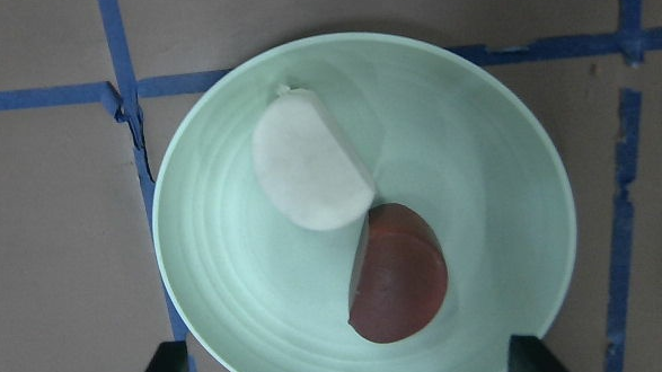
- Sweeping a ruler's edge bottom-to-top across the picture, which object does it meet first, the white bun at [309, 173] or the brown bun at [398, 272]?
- the brown bun
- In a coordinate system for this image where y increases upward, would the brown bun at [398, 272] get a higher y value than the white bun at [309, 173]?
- no
